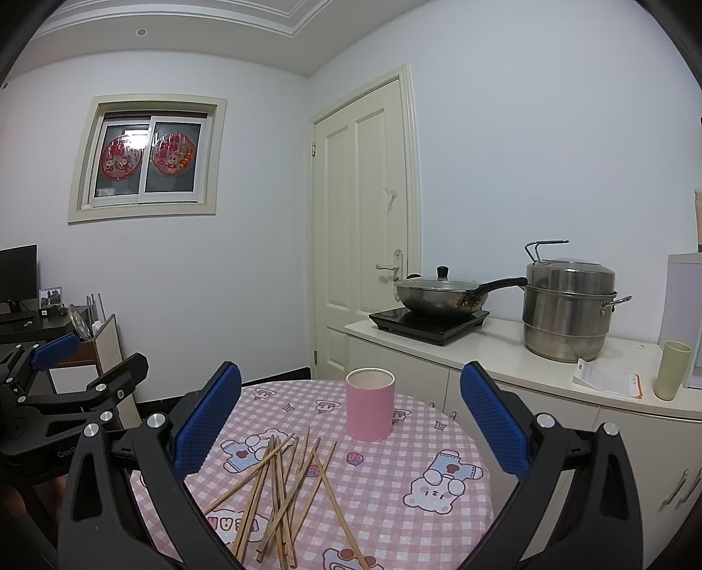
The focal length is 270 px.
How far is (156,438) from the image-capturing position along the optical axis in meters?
0.057

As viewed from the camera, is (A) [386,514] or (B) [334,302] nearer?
(A) [386,514]

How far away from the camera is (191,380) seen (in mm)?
1473

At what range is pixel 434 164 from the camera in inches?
42.72

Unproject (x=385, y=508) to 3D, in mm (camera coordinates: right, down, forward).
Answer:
(45, 277, 251)

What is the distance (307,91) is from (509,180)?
1.806 m

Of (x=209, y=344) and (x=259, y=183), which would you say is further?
(x=259, y=183)

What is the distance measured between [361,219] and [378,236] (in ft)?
0.542

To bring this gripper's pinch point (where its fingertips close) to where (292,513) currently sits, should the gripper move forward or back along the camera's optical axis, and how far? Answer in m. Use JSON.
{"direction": "forward", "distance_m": 0.111}

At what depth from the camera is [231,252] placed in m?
1.610

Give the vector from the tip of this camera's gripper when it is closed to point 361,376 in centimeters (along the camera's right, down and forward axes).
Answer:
(2.0, 12.1, 32.4)

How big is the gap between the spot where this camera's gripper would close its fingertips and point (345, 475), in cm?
29.9

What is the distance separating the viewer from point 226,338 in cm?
163.2

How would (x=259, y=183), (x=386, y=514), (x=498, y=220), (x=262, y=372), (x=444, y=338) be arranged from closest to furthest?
1. (x=386, y=514)
2. (x=444, y=338)
3. (x=498, y=220)
4. (x=259, y=183)
5. (x=262, y=372)

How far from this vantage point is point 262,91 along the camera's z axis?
5.142 ft

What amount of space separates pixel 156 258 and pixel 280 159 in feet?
3.516

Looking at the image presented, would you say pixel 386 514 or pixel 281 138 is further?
pixel 281 138

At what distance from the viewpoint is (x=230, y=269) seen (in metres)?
1.618

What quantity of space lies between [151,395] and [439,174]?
2051 mm

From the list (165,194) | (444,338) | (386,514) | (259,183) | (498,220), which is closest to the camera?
(386,514)

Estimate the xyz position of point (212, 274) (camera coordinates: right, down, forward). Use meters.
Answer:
(-0.857, -0.071, 1.545)

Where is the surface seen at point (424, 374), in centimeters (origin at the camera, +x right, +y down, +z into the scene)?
(18.8, 22.2, 64.3)

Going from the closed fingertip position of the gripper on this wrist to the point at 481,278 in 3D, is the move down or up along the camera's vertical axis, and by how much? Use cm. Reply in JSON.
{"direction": "up", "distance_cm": 6.7}

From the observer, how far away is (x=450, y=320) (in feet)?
2.482

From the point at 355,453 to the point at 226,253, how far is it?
5.018 feet

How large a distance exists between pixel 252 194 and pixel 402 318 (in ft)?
4.467

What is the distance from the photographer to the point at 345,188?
61.60 inches
